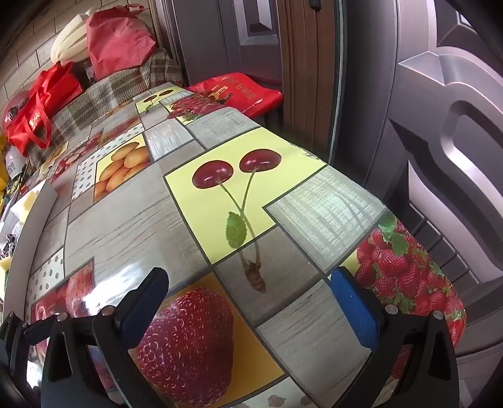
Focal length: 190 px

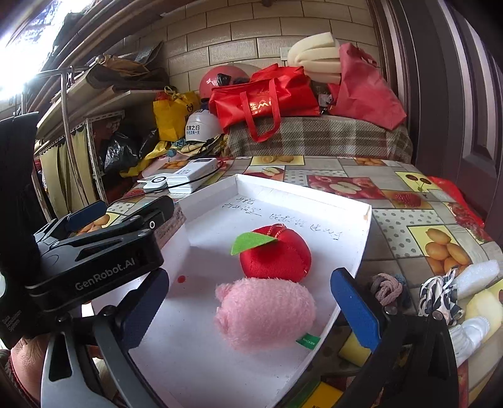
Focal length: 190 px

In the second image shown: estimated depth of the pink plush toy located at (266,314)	0.11m
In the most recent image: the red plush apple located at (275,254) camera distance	0.16m
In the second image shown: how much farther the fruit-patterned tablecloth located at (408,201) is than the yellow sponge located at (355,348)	0.20m
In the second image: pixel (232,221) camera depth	0.29m
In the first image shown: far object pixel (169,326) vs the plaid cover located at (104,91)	The plaid cover located at (104,91)
